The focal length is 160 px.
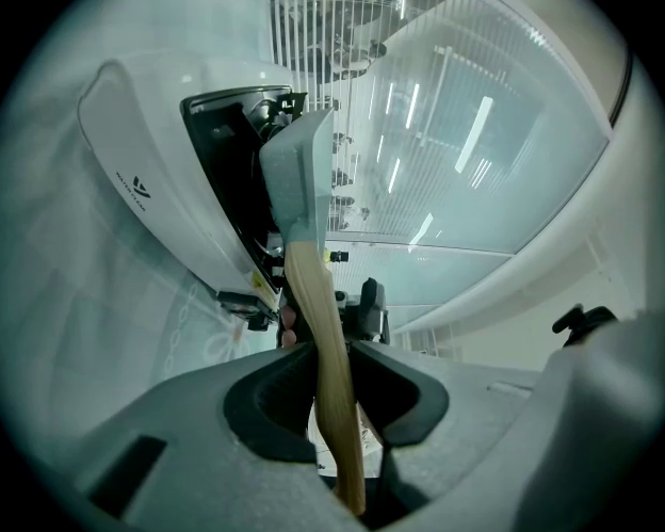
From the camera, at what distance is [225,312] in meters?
0.202

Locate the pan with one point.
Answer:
(302,176)

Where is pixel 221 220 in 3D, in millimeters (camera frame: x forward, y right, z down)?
(89, -70, -29)

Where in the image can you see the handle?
[318, 337]

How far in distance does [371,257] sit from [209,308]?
896 mm

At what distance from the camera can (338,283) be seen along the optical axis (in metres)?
1.289

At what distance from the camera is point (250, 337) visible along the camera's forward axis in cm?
27.7

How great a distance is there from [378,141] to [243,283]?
1.905 feet

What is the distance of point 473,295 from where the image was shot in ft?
4.727

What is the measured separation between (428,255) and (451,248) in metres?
0.143

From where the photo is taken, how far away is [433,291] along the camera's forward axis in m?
1.399

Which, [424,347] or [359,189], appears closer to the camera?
[359,189]

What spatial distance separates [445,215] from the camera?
0.662 m

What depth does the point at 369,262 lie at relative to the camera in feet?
3.330

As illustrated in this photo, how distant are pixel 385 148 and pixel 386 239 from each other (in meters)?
0.452

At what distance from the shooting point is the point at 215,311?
18.1 centimetres

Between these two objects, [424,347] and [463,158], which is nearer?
[463,158]

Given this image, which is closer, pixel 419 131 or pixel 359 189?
pixel 419 131

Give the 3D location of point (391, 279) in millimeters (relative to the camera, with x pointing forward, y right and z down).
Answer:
(1209, 460, 108)
